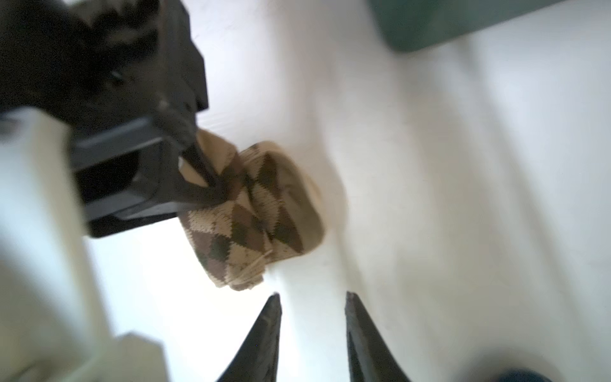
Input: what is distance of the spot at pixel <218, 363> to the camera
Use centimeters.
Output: about 16.2 cm
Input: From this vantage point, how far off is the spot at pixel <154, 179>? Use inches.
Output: about 3.0 in
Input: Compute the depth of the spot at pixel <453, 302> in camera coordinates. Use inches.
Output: about 6.6 in
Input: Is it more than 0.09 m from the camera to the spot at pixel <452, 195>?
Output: yes
